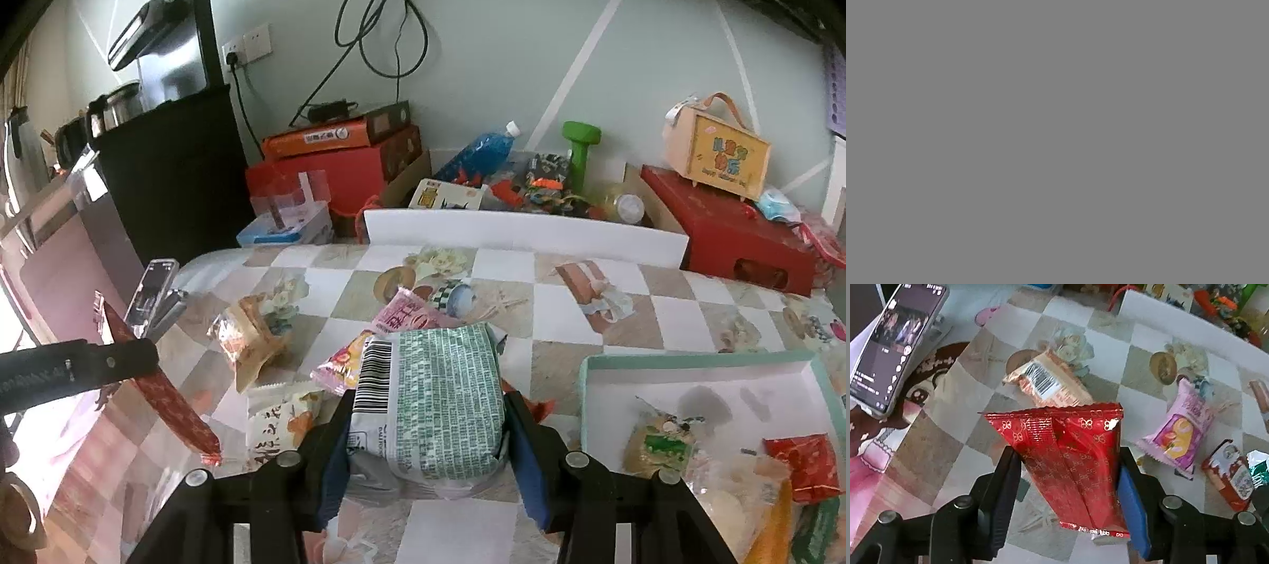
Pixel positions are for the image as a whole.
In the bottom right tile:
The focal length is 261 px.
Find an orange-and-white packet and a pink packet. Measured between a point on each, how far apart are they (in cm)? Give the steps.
Orange-and-white packet: pixel (1048, 379), depth: about 23.8 cm
Pink packet: pixel (1180, 429), depth: about 23.1 cm
Offset in the image plane: about 13.5 cm
Depth offset = 23.8 - 23.1 = 0.7 cm
Straight-line distance = sqrt(offset in the image plane^2 + depth offset^2) = sqrt(13.5^2 + 0.7^2) = 13.5 cm
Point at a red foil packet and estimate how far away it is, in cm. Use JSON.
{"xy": [1065, 459], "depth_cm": 10.7}
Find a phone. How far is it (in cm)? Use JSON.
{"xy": [895, 346], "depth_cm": 23.6}
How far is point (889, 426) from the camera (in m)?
0.222
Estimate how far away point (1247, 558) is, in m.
0.046
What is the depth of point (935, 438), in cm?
20.7
